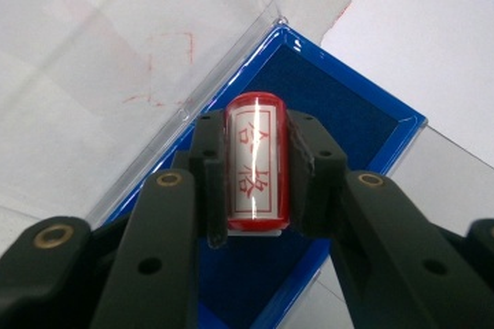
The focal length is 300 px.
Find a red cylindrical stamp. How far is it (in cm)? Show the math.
Position in the image: (255, 128)
Endpoints: (255, 92), (258, 230)
Apparent size = √((258 - 255)² + (230 - 92)²) = 138 px
True size ≈ 4.8 cm
Depth = focal length · true size / apparent size = 300 · 4.8 / 138 = 10.4 cm
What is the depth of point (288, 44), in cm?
14.5
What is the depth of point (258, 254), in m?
0.125
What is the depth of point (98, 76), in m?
0.162
